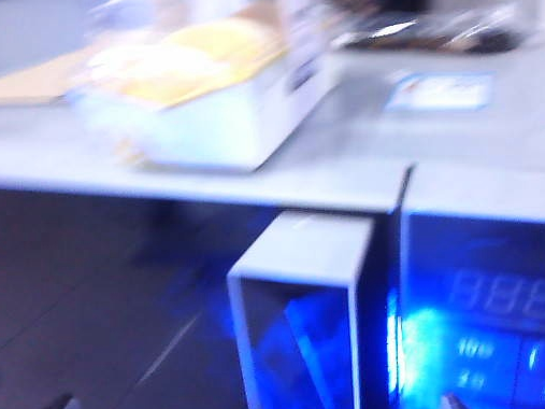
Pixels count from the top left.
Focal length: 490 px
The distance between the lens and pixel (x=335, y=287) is 12.9 cm.
